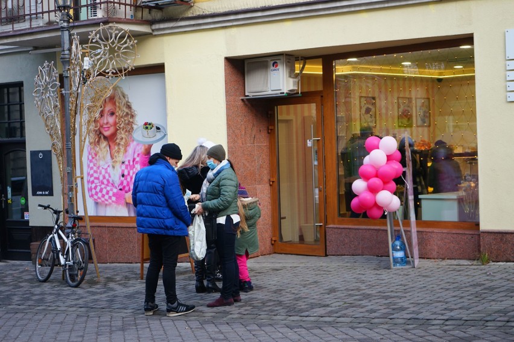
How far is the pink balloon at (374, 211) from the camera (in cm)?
1010.2
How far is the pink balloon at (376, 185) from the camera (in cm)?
993.0
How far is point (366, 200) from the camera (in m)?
10.00
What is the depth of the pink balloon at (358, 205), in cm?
1029.7
